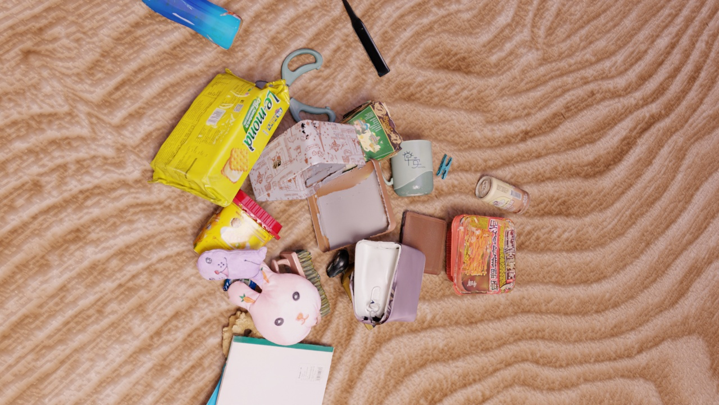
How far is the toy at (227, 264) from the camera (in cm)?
82.0
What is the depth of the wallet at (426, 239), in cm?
107.8
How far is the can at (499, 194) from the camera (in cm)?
116.2
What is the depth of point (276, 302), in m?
0.858
